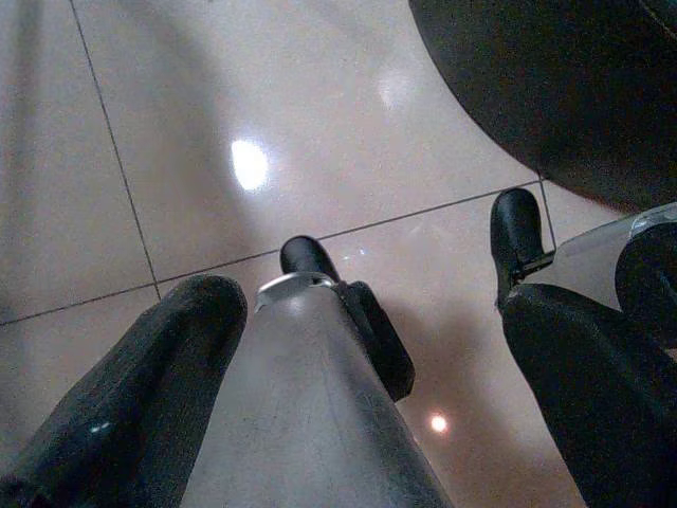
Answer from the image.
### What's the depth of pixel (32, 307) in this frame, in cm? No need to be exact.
55 centimeters

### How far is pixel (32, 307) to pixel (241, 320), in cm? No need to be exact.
59 centimeters

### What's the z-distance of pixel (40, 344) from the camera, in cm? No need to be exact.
56 centimeters

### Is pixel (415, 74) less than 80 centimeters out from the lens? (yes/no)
yes

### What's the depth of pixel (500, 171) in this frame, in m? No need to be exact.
0.57 meters

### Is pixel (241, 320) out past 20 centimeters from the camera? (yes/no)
no

